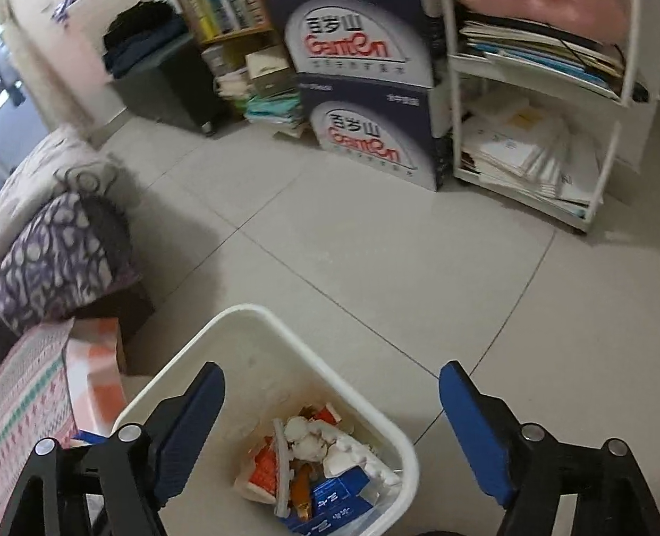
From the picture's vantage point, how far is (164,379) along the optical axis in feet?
0.872

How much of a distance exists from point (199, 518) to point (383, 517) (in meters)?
0.234

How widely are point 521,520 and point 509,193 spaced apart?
63.7cm

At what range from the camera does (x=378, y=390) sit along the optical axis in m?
0.474

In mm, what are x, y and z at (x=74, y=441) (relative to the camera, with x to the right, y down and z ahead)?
(-287, 188, 242)

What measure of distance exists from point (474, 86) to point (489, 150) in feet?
0.501

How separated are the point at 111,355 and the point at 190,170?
2.836 feet

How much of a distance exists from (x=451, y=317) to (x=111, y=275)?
0.603m

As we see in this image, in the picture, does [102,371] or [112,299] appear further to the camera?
[112,299]

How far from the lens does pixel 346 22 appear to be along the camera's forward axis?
47.6 cm

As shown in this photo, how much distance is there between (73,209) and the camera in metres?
0.466

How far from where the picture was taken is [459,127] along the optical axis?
0.548 meters

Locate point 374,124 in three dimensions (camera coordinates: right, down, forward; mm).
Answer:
(94, -304, 642)

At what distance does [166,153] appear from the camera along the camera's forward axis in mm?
1232

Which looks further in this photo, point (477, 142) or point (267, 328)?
point (477, 142)

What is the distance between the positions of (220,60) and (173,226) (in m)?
0.575

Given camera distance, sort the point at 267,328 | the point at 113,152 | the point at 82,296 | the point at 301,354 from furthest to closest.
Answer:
the point at 113,152 → the point at 82,296 → the point at 267,328 → the point at 301,354

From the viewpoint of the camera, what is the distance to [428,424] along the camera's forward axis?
42.2 cm

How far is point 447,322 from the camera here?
50.5 cm

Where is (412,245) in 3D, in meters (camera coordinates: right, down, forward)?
(0.157, -0.043, 0.610)

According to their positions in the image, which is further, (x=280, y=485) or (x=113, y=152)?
(x=113, y=152)

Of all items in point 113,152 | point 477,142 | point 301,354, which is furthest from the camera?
point 113,152

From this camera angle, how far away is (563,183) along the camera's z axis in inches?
19.72
